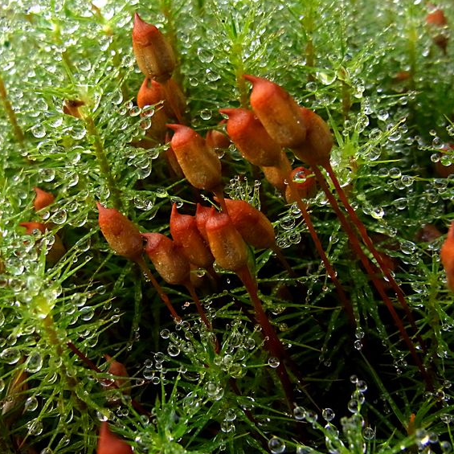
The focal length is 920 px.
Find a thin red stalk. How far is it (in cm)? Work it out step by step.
Pixel: (376, 281)
Edges: (315, 170), (432, 389)
Apparent size = sqrt((432 - 315)**2 + (389 - 170)**2) = 248 px
True size ~ 1.7 cm
Distance from the camera = focal length * true size / apparent size = 920 * 1.7 / 248 = 6.3 cm
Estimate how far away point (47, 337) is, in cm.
6.1
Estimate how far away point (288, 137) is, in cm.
5.7
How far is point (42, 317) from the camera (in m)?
0.060
